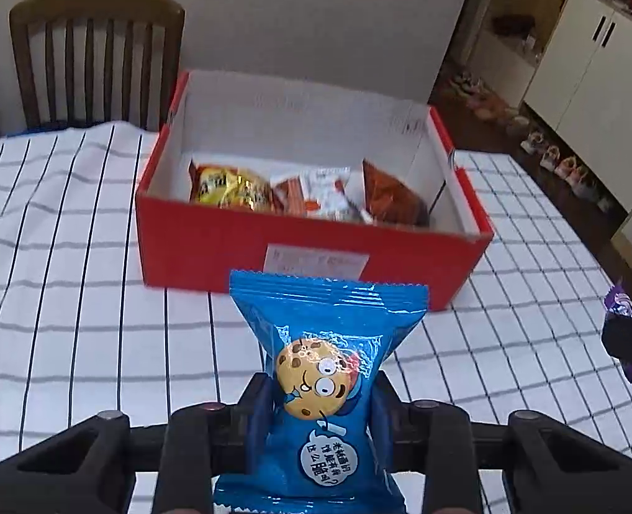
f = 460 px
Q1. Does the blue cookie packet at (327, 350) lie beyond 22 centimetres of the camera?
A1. No

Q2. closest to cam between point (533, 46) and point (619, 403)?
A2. Point (619, 403)

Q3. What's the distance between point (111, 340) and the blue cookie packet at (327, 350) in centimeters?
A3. 27.2 centimetres

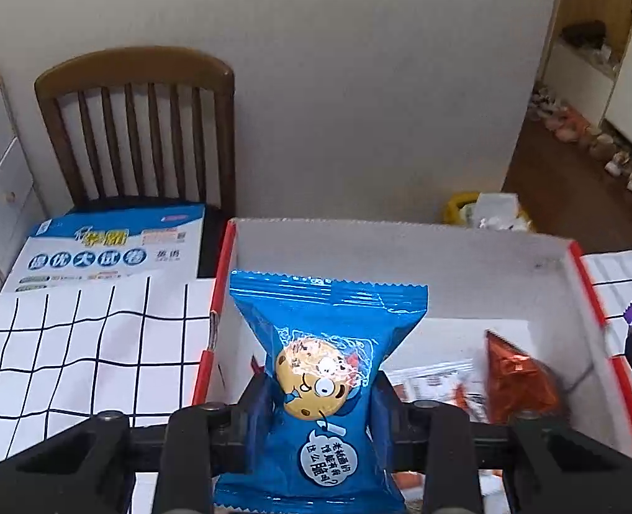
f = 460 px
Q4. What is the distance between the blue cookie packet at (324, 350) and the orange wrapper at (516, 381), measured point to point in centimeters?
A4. 24.2 centimetres

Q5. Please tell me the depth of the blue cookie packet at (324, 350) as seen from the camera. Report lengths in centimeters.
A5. 13.8 centimetres

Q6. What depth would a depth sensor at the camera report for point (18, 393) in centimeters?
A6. 33.8 centimetres

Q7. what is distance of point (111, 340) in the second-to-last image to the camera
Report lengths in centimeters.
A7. 34.8 centimetres

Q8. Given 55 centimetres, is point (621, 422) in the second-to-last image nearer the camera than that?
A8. Yes

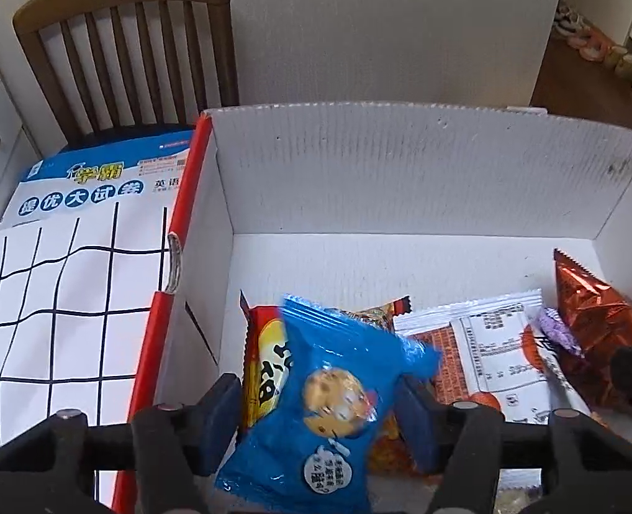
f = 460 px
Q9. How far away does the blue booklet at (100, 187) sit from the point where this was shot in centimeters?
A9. 78.4 centimetres

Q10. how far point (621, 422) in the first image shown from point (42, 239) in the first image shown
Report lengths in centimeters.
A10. 61.8 centimetres

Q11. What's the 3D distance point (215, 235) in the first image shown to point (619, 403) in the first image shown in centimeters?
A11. 43.9 centimetres

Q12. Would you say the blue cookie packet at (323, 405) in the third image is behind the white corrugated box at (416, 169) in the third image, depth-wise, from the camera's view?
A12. No

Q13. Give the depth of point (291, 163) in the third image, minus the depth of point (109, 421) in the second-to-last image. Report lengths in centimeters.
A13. 18.3 centimetres

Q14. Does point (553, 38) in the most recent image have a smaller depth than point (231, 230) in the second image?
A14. No

